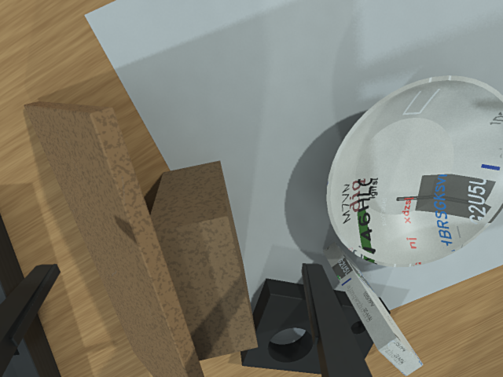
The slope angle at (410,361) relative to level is 1 degree.
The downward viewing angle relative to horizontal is 66 degrees.
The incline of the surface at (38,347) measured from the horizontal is 90 degrees.
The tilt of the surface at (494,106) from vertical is 40 degrees.
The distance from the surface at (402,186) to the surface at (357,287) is 0.071 m.
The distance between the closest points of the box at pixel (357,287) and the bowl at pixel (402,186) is 0.008 m.
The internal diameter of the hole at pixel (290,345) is 0.034 m.
